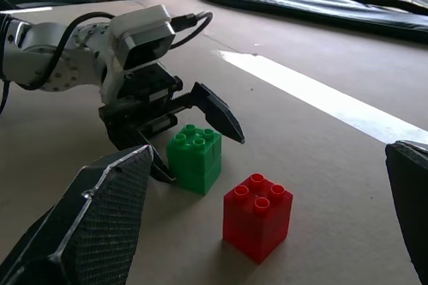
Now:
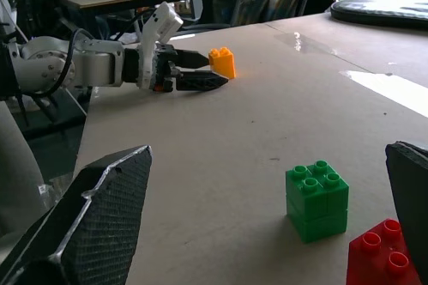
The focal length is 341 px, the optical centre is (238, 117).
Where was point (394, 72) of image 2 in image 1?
[259, 52]
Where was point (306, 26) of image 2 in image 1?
[178, 5]
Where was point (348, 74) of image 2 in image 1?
[219, 53]
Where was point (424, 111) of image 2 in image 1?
[283, 86]
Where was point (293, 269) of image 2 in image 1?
[177, 230]
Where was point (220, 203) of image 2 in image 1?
hidden
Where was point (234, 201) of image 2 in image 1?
hidden
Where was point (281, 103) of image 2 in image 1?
hidden
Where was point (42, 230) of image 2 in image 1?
on the gripper
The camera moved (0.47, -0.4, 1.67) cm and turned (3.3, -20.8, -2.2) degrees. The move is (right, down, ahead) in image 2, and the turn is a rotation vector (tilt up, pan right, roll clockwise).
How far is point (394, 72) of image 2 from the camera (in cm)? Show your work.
In image 1: (259, 52)
Lens distortion: small
Corrected for the turn = (259, 52) rotated by (-3.3, 20.8, 2.2) degrees = (394, 71)
Parallax in y = 71 - 72 = -1 px, too small to triangulate
Estimated depth ~ 46.7 cm
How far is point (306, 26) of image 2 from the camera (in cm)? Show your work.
In image 1: (178, 5)
Lens distortion: small
Corrected for the turn = (178, 5) rotated by (-3.3, 20.8, 2.2) degrees = (307, 26)
Parallax in x = 307 - 306 = 1 px, too small to triangulate
Estimated depth ~ 79.0 cm
